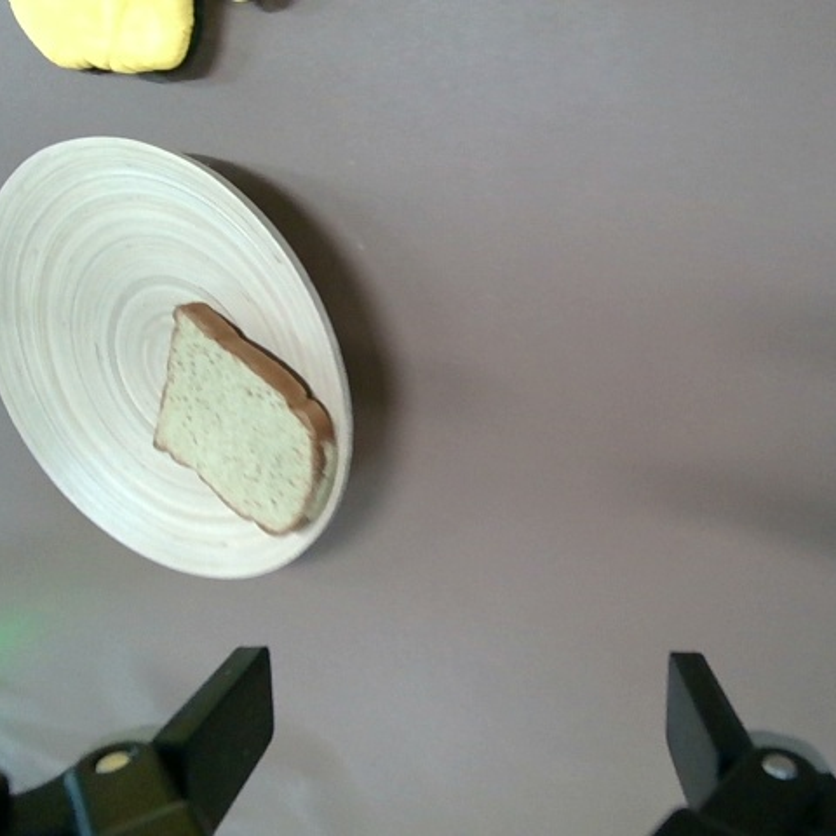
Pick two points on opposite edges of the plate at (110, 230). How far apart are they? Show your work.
Physical size ≈ 29.8 cm
Edge pixels: (59, 145), (271, 569)
Size in the image = √((271 - 59)² + (569 - 145)²) = 474 px
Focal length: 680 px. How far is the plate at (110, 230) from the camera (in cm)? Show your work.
Distance from the camera = focal length · physical size / size in the image = 680 · 29.8 / 474 = 42.8 cm
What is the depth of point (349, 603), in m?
0.50
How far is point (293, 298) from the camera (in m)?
0.40
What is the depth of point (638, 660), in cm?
43.4
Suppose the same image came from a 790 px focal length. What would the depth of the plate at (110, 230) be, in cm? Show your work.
Distance from the camera = focal length · physical size / size in the image = 790 · 29.8 / 474 = 49.7 cm
